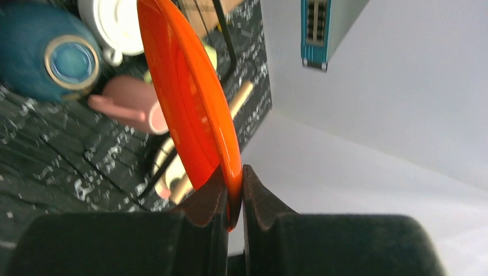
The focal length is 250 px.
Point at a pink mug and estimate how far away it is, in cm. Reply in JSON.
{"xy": [128, 102], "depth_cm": 37.8}
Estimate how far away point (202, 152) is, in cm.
18.2
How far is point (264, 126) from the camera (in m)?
1.137
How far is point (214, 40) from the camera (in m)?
0.631
